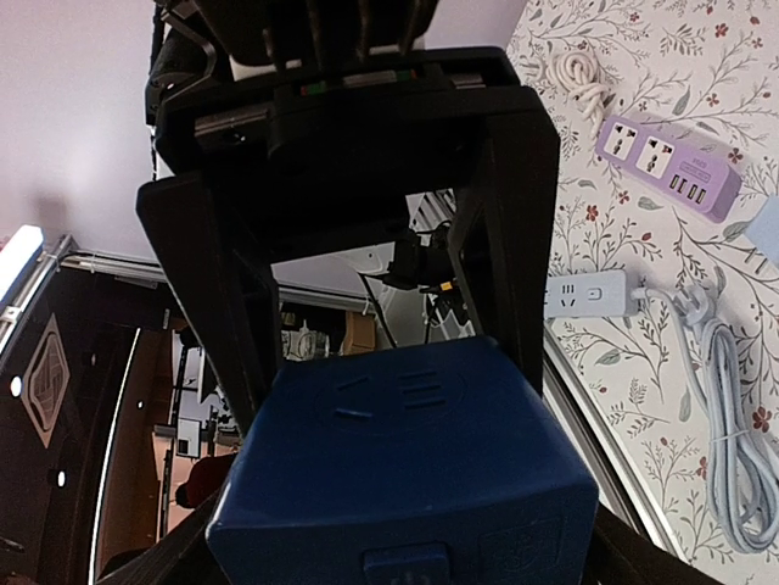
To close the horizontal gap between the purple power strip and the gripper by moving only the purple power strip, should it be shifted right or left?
left
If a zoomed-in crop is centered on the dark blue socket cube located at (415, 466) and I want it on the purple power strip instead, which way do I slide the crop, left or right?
right
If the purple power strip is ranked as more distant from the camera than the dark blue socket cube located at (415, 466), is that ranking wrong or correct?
correct
